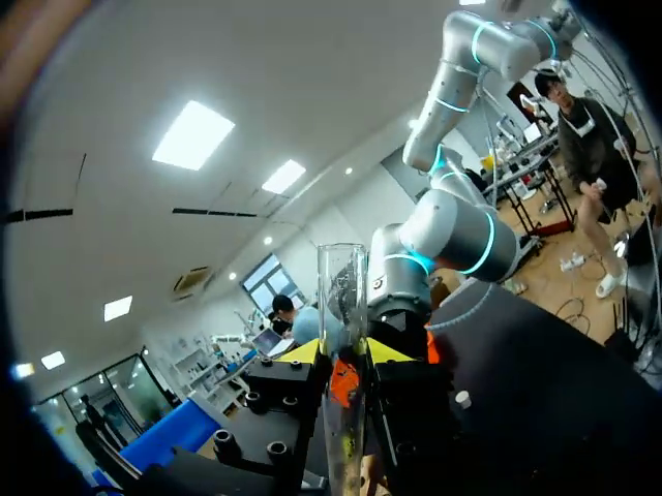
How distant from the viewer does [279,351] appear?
184.6cm

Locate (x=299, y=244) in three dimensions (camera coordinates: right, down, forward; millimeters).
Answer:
(-1076, -363, 5484)

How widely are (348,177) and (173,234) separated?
3.627 m

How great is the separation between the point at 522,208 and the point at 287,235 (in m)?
4.902

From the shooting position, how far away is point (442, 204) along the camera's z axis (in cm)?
24.9

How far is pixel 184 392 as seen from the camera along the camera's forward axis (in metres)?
2.927

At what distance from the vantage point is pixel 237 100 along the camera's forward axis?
1.336 meters

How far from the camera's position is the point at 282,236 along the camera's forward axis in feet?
17.133

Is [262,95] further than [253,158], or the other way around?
[253,158]

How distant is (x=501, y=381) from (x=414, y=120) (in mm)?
4923

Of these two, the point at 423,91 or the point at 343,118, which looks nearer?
the point at 343,118

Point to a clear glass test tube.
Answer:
[341, 295]

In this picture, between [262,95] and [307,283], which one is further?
[307,283]

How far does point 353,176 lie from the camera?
186.79 inches

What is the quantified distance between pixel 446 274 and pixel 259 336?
2.516 metres

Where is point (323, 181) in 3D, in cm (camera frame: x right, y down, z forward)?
(-35.5, -146.4, 396.8)

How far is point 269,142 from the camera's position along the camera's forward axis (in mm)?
2138

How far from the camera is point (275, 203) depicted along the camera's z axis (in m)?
3.633
